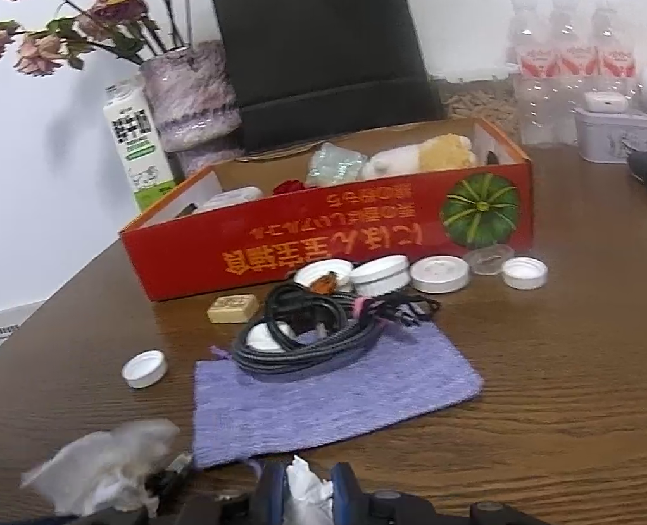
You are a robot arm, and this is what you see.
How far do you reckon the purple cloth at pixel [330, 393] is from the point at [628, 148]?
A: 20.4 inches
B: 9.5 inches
A
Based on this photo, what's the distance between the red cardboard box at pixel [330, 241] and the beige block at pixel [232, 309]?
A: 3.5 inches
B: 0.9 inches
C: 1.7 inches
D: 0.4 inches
A
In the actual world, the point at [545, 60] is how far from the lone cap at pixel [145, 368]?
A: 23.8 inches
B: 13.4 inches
A
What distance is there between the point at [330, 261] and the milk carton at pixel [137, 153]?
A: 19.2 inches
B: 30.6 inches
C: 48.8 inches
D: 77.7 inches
A
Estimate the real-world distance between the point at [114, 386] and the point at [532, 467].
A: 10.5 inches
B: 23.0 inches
A
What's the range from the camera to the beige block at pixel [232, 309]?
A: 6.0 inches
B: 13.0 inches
B
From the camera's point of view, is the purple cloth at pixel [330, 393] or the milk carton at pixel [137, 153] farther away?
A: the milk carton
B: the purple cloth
A
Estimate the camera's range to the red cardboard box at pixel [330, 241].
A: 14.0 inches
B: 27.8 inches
A
